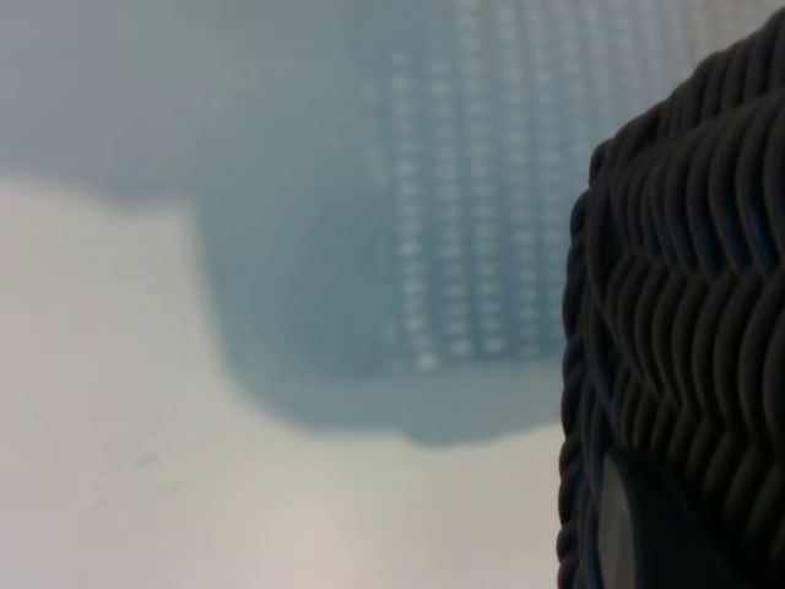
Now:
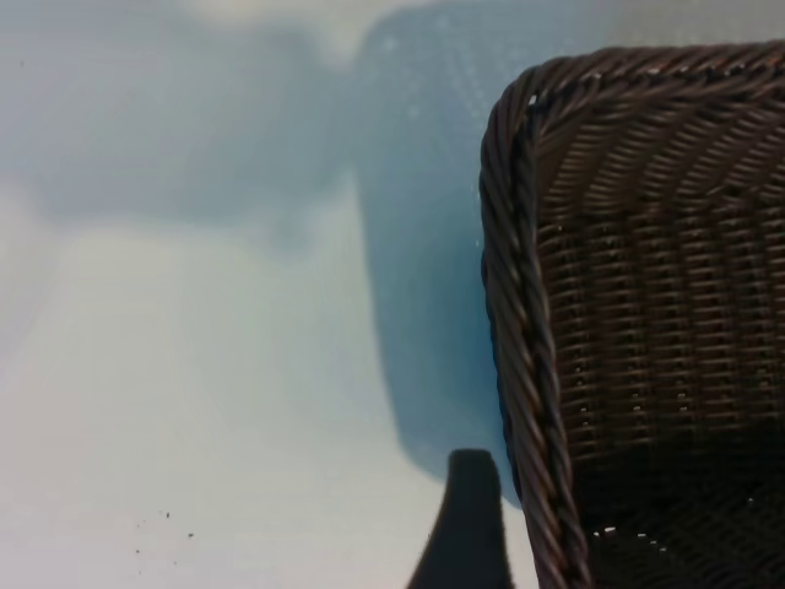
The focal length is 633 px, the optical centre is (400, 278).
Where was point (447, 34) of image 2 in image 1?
out of view
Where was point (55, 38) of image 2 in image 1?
out of view
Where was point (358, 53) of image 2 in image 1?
out of view
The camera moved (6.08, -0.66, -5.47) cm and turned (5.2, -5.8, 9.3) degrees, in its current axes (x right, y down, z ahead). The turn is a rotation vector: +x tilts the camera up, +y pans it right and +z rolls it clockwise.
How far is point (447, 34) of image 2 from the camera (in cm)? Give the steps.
Same point in image 1: out of view, so can't triangulate
Estimated depth ≈ 28.9 cm
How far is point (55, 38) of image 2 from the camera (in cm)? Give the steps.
Same point in image 1: out of view, so can't triangulate
Estimated depth ≈ 26.7 cm
